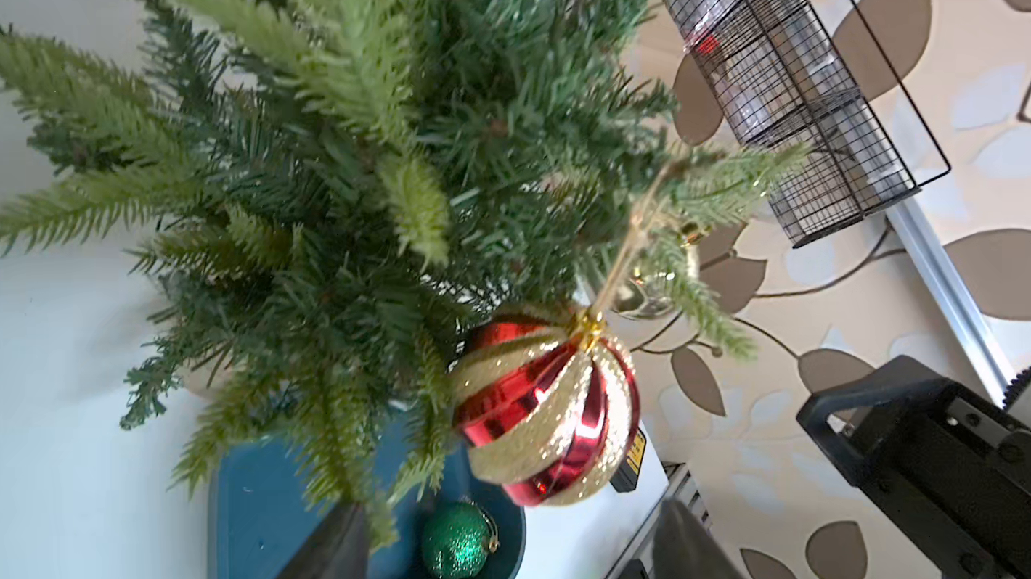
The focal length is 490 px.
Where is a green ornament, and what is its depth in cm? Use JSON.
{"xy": [458, 531], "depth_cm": 39.8}
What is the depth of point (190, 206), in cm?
20.6
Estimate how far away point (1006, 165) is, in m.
0.52
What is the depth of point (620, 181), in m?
0.15
